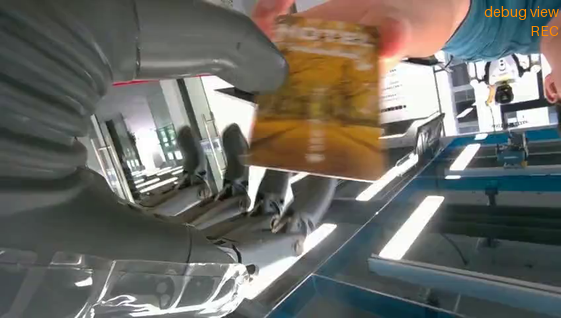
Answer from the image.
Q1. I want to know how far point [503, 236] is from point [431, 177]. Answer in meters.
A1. about 1.22 metres

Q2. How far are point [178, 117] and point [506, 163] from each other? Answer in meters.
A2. about 4.06 metres

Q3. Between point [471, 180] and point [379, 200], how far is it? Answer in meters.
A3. about 1.13 metres

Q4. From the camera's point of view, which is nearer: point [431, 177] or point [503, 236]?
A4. point [503, 236]

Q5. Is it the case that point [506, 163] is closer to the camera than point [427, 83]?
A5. yes

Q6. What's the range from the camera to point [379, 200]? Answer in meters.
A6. about 3.80 metres

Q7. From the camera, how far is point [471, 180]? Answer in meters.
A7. about 3.52 metres

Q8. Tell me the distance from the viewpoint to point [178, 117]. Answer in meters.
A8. about 3.75 metres

